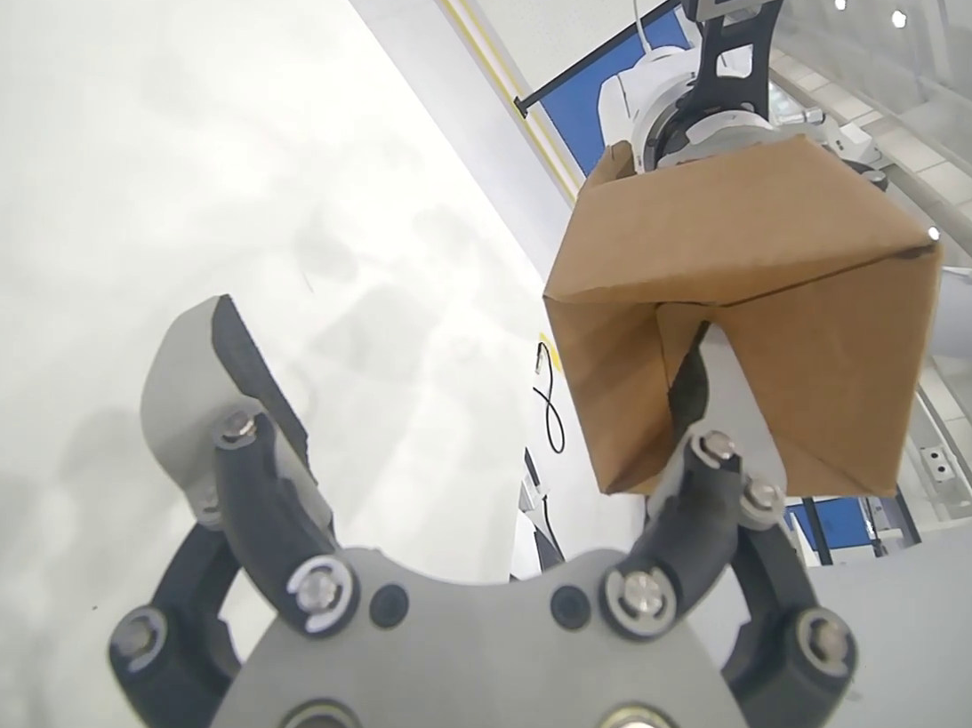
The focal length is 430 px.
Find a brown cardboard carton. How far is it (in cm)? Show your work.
Location: (777, 245)
Opposite edges: (546, 311), (931, 319)
Apparent span = √((931 − 546)² + (319 − 311)²) = 385 px
Actual span ≈ 8.0 cm
Depth = focal length × actual span / apparent span = 430 × 8.0 / 385 = 8.9 cm
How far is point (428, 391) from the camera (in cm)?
38.0
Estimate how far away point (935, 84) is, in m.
4.119
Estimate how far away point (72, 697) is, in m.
0.142
